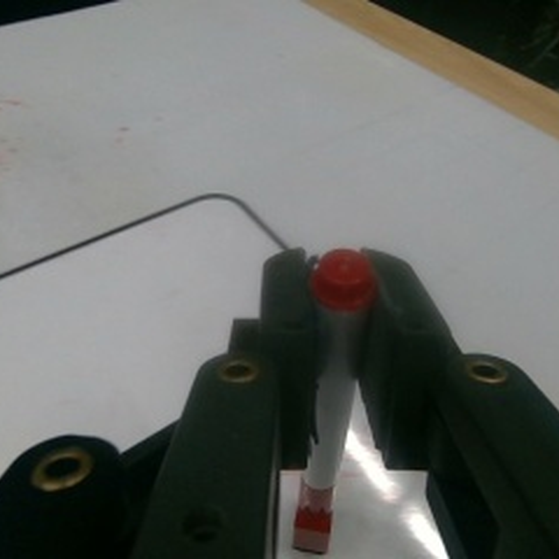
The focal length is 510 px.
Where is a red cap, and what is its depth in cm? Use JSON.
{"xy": [343, 282], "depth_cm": 8.7}
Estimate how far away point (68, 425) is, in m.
0.19
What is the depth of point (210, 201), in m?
0.27
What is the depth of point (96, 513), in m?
0.05
